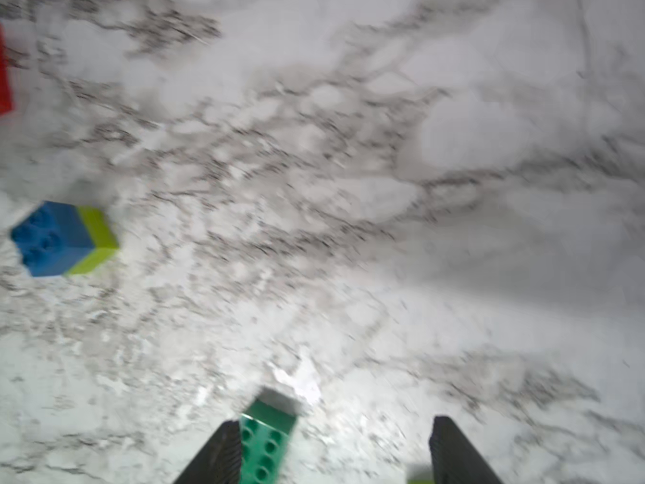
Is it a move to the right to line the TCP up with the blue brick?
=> no
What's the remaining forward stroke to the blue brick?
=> 11.3cm
